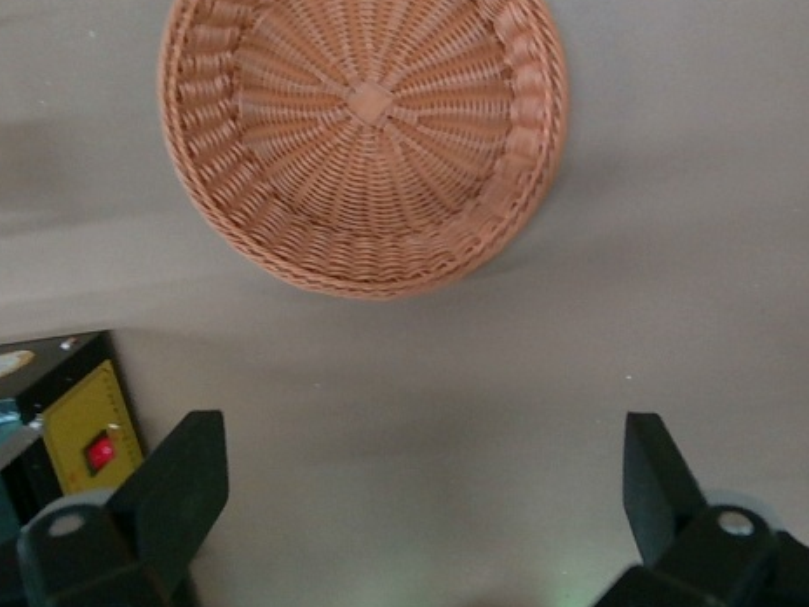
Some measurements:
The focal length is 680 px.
Range to the basket at (367, 93)?
Approx. 0.522 meters.

how far should the hand go to the side and up or down to be in front of the basket at (367, 93)
Left by 0.073 meters, up by 0.078 meters.

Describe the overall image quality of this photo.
The photo is slightly soft and grainy, with fairly dim, muted lighting.

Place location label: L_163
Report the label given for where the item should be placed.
The place location label is L_163.

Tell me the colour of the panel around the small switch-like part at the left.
The panel is yellow.

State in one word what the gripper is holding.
Nothing

